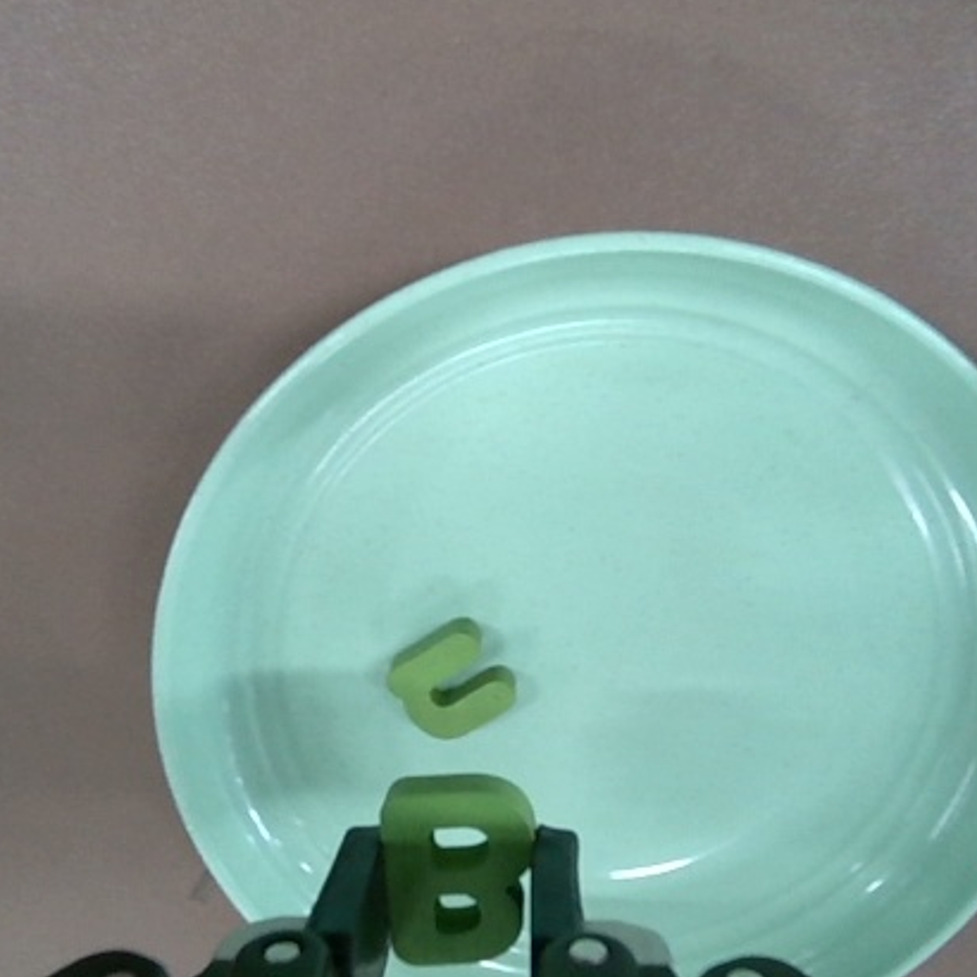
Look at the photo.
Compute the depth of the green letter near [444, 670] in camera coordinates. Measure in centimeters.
20.9 cm, roughly.
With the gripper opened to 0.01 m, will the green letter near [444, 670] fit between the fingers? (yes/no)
no
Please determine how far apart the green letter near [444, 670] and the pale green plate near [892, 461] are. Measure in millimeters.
Straight line: 108 mm.
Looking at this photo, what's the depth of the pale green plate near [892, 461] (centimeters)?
Its depth is about 19.7 cm.
